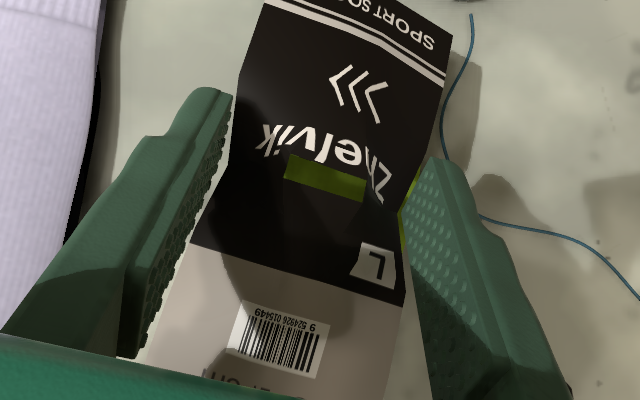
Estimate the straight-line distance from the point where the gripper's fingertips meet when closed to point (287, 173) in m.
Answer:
0.040

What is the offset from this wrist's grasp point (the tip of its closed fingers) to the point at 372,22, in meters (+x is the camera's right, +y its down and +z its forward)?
(0.015, -0.039, 0.005)

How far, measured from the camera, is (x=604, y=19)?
222mm

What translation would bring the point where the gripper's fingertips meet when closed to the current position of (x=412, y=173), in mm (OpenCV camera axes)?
(28, 9, 5)

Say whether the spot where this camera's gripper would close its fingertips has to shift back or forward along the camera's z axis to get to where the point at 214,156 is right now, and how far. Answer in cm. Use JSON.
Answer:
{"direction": "back", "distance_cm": 3.0}

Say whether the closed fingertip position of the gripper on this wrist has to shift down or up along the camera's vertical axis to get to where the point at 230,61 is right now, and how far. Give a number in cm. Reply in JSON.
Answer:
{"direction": "up", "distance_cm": 3.9}

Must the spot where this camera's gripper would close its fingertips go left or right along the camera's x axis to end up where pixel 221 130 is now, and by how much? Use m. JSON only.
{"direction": "left", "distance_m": 0.025}

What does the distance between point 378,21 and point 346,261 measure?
7.8 centimetres

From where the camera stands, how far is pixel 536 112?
8.35 inches

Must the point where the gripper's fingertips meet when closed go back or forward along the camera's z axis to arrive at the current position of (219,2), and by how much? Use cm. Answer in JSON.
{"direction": "forward", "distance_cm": 4.7}

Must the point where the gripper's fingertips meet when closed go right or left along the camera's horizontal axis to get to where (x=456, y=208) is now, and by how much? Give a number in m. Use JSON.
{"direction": "right", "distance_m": 0.032}

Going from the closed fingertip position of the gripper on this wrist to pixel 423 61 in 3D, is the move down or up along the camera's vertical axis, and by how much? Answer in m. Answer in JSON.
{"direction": "up", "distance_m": 0.028}

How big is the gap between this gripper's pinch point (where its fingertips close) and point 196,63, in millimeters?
76

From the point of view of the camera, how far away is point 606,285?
0.690 ft

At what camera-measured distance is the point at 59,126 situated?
16.4cm

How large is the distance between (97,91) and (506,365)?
0.167 m

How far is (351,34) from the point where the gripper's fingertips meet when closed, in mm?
35

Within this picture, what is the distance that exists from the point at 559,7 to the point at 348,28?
5.13 inches

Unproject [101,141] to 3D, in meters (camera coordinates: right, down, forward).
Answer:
(-0.083, -0.022, 0.180)

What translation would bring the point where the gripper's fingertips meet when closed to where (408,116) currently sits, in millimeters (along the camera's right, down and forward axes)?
(26, -9, 3)
